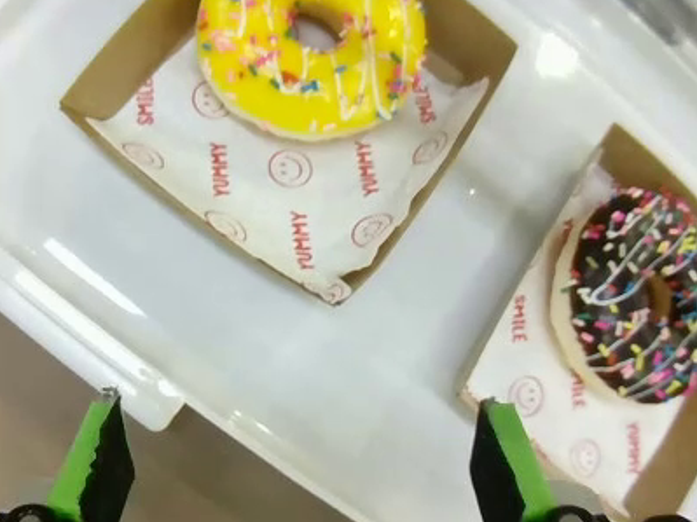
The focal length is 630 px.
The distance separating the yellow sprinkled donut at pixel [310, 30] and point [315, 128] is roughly 2 in.
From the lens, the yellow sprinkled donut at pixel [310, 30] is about 10 in away.
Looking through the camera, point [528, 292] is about 11 in away.
